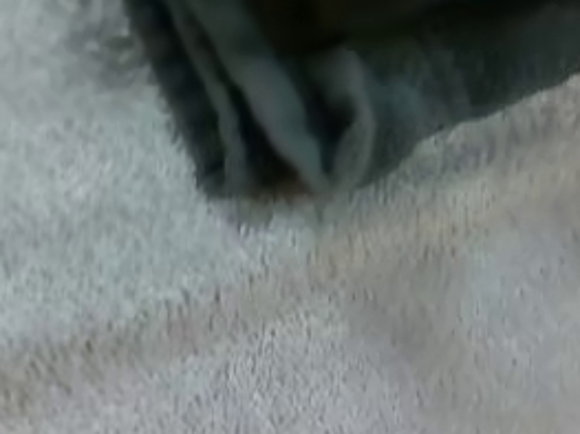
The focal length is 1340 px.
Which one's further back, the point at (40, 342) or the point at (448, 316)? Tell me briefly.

The point at (448, 316), I'd say.

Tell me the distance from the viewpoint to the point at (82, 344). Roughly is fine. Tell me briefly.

307 mm, roughly.

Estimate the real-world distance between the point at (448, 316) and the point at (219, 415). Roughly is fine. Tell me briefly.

79 mm or so.

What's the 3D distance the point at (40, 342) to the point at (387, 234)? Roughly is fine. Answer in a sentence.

My estimate is 104 mm.

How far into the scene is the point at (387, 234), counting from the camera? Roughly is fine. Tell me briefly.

Roughly 363 mm from the viewpoint.

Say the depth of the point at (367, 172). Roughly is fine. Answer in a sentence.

The camera is 341 mm from the point at (367, 172).

